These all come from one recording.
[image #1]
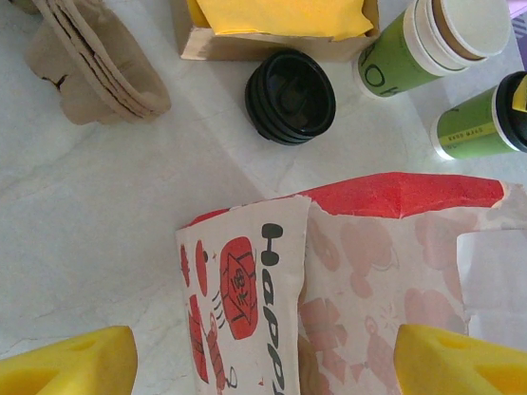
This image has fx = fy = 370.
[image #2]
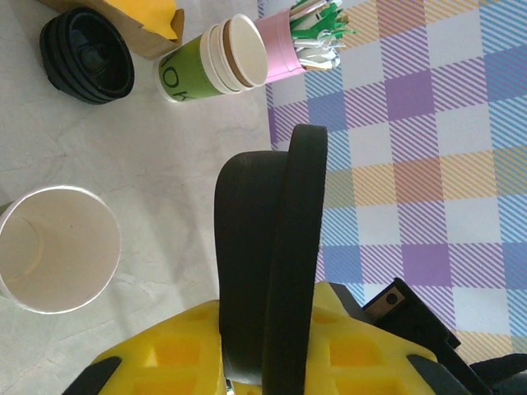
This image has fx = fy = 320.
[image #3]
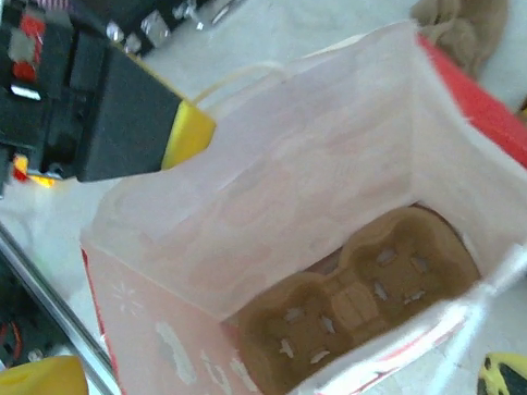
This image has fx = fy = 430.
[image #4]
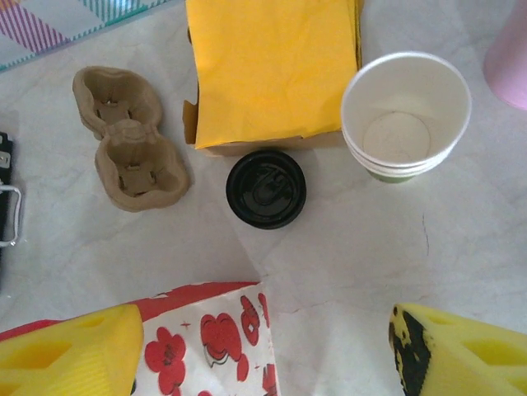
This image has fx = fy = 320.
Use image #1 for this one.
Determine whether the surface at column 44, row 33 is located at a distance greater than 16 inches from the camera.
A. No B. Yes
A

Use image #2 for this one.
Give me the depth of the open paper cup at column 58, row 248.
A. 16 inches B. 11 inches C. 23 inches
B

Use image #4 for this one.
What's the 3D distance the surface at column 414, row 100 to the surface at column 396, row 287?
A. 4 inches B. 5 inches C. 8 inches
C

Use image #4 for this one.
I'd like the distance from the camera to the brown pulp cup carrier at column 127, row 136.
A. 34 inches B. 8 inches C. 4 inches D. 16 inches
D

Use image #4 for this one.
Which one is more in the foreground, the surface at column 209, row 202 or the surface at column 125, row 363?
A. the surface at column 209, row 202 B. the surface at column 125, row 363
B

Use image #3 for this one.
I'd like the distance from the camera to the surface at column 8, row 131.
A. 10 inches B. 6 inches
B

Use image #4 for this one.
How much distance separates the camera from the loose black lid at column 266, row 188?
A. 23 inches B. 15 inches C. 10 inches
B

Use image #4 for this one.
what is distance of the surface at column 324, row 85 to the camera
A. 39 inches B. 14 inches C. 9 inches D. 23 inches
B

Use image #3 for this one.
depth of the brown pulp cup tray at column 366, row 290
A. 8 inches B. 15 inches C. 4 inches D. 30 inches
B

